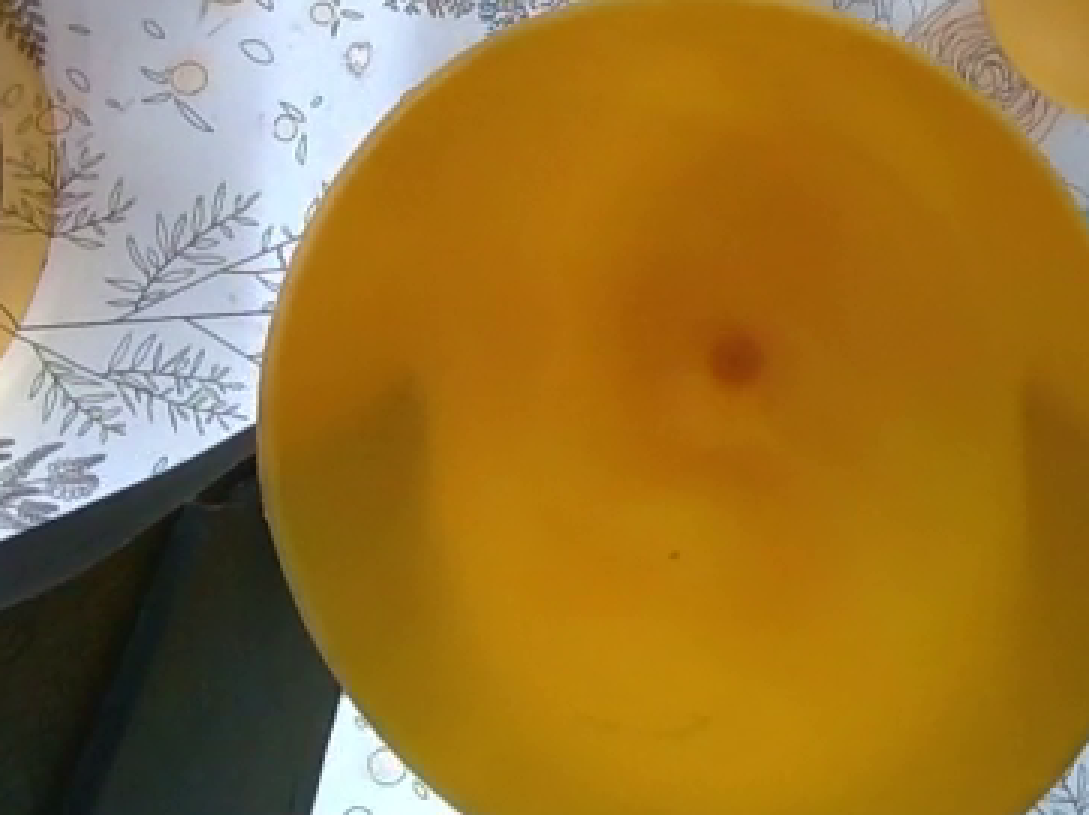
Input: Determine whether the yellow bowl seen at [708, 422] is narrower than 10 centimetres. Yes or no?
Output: yes
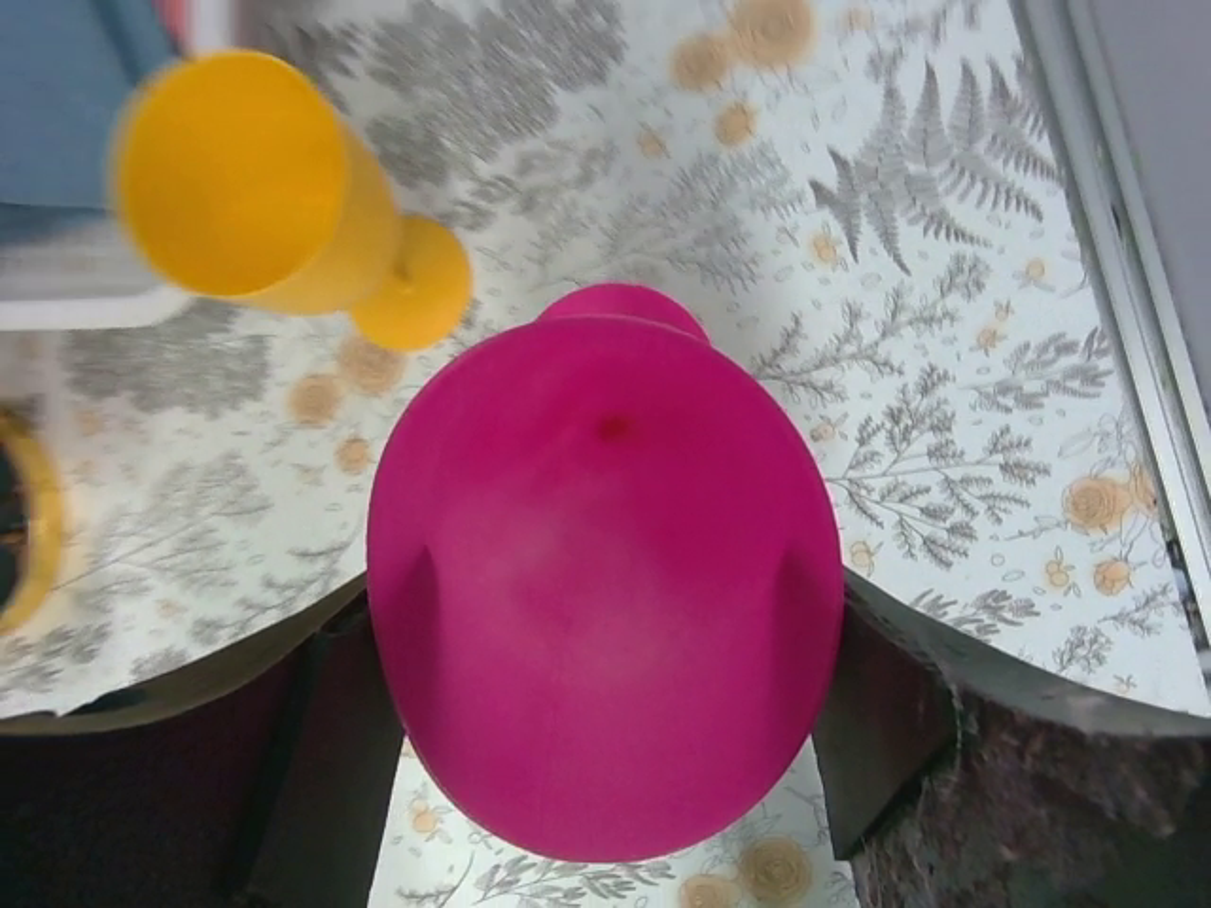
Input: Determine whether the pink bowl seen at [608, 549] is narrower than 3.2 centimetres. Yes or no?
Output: no
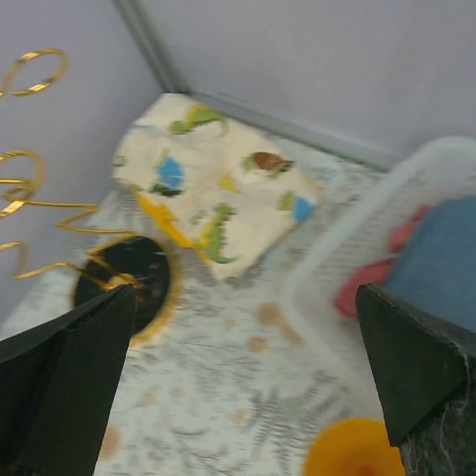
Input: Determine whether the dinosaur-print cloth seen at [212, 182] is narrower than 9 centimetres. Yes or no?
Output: no
